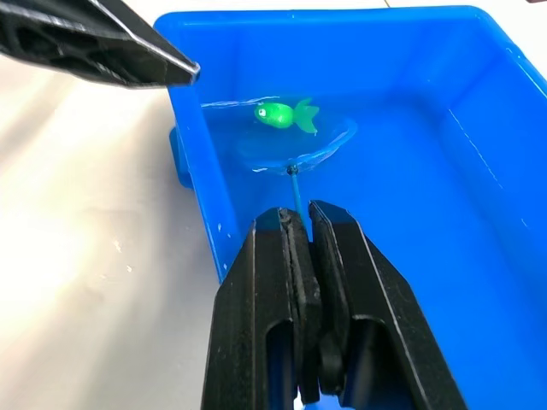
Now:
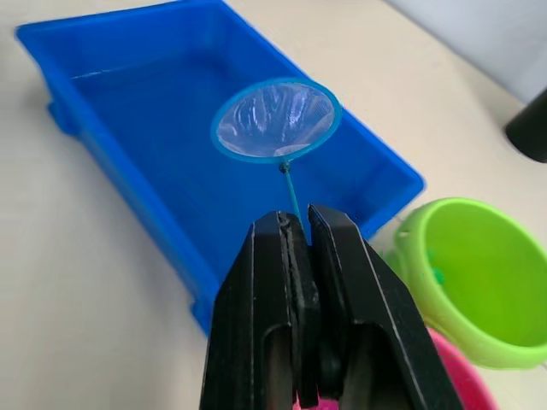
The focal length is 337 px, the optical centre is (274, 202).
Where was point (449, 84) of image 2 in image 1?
out of view
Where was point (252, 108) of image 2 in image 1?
out of view
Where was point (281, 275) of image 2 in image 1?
on the gripper
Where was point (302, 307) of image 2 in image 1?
on the gripper
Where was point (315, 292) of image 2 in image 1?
on the gripper
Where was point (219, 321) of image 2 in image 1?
on the gripper
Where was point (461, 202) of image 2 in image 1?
out of view
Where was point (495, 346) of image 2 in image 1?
out of view
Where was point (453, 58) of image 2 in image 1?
out of view
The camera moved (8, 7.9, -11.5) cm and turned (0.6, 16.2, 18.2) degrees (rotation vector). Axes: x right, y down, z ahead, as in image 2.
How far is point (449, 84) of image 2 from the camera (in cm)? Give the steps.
In image 1: out of view, so can't triangulate
Depth ≈ 51.0 cm
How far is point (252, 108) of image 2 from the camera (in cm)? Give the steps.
In image 1: out of view, so can't triangulate
Depth ≈ 20.4 cm
